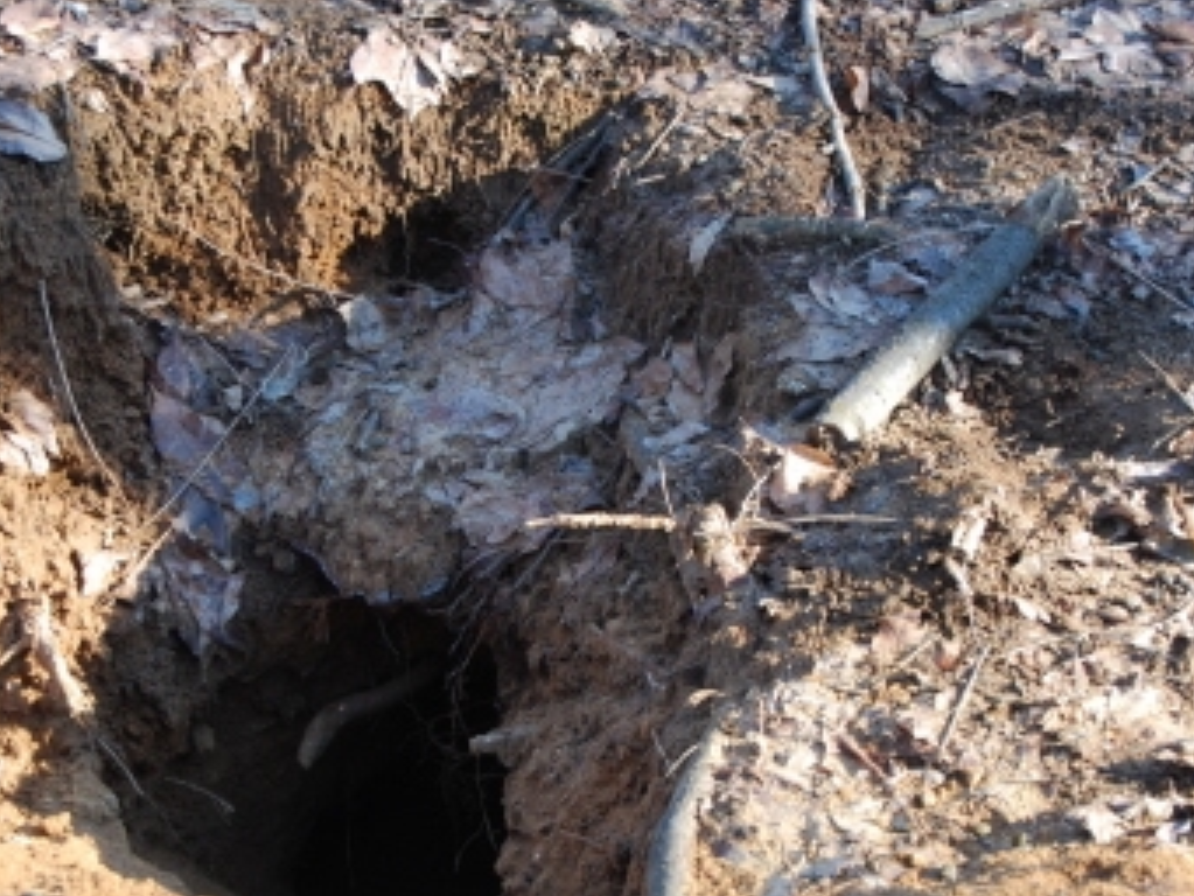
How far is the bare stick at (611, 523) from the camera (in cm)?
502.3
